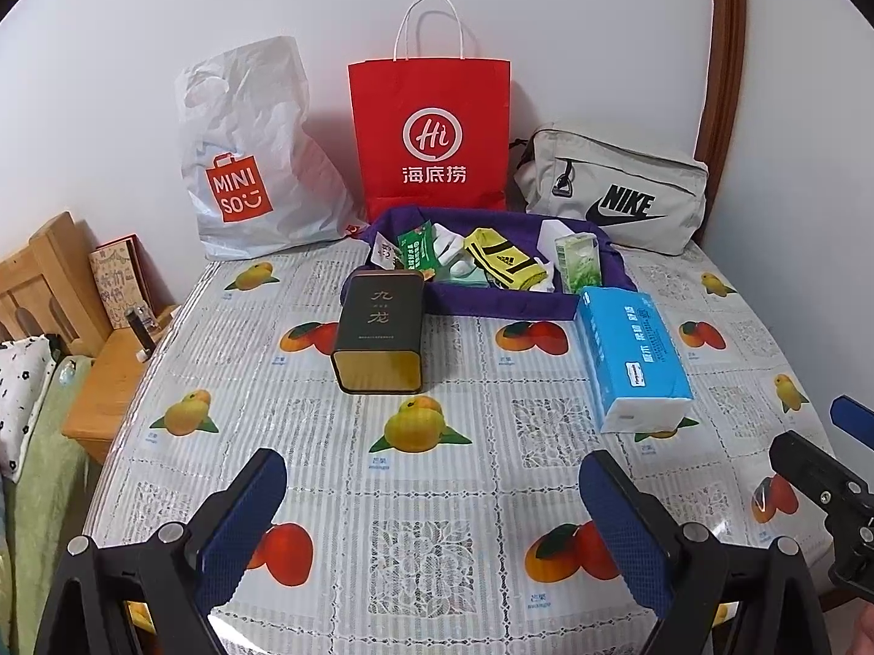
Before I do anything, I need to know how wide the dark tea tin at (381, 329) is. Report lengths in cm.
7.6 cm.

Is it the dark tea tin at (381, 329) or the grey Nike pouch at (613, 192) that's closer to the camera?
The dark tea tin.

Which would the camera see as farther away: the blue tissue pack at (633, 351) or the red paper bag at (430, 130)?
The red paper bag.

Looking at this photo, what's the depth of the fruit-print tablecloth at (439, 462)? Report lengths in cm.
31.0 cm.

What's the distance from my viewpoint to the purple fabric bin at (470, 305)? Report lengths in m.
0.428 m.

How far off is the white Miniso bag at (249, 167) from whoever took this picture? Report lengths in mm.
411 mm.

